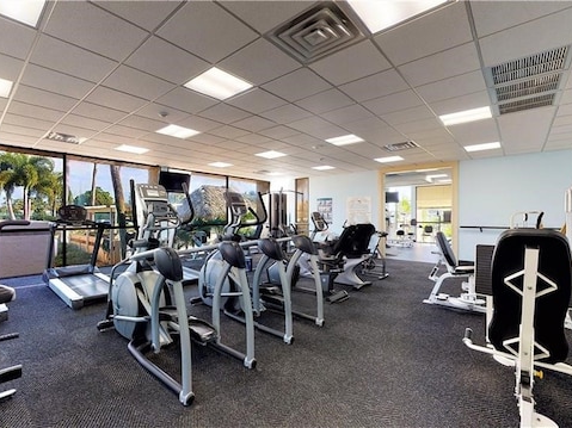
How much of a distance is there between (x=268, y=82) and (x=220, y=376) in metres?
2.89

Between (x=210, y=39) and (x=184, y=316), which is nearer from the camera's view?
(x=184, y=316)

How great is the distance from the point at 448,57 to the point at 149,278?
3.47 metres

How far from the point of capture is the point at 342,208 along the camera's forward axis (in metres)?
10.1

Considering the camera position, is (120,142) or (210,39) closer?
(210,39)

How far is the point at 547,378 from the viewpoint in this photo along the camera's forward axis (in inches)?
99.5

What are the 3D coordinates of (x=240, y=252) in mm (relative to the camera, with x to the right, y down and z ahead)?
(-408, 332, 2510)

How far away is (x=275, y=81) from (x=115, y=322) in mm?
3063

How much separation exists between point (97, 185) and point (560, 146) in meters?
10.1

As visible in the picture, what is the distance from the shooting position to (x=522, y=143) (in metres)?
6.26

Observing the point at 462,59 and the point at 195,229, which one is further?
the point at 195,229

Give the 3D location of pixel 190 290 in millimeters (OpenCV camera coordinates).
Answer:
(-1614, 1275, 4725)

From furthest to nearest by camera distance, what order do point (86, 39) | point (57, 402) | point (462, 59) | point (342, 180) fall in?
point (342, 180) → point (462, 59) → point (86, 39) → point (57, 402)

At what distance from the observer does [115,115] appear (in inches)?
156

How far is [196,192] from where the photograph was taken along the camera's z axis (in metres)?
9.04

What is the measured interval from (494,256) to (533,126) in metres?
4.50

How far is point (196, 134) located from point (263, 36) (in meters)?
3.03

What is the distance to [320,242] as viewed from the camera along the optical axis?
18.2ft

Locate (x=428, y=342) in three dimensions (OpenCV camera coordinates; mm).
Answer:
(1397, 1296, 3130)

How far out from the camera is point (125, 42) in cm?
231

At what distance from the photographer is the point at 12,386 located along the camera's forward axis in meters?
1.93

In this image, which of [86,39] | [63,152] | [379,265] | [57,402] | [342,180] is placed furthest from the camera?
[342,180]

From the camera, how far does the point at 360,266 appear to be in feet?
22.3
